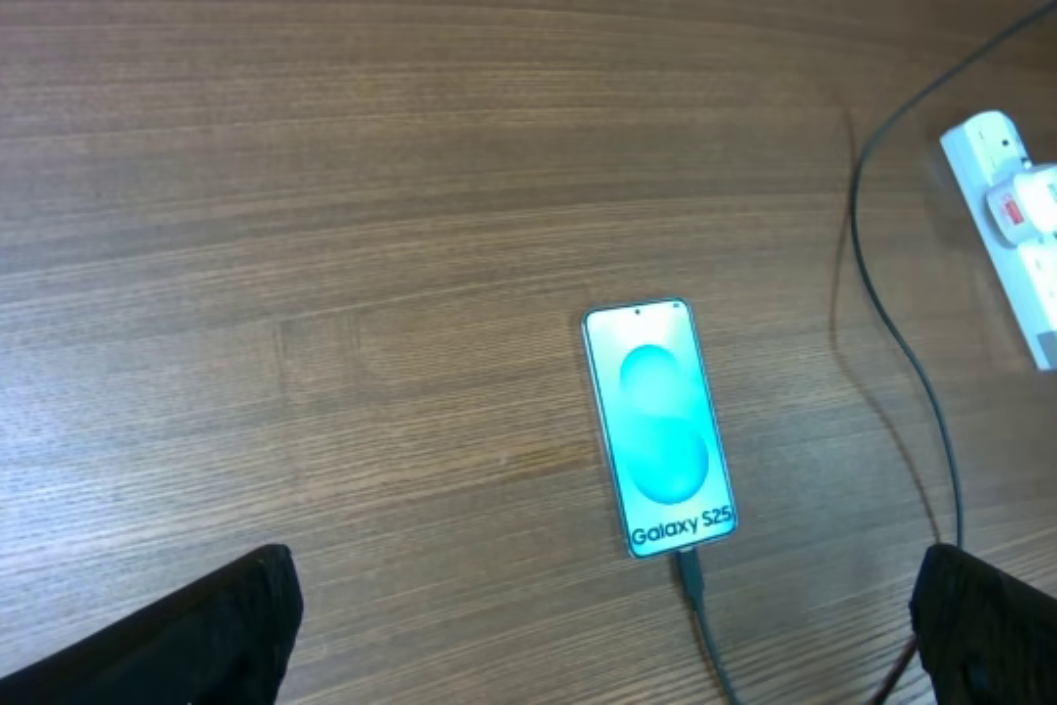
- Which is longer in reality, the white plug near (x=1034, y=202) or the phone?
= phone
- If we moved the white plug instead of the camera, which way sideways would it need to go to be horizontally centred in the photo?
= left
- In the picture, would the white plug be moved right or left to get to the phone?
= left
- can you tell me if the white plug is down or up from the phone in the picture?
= up
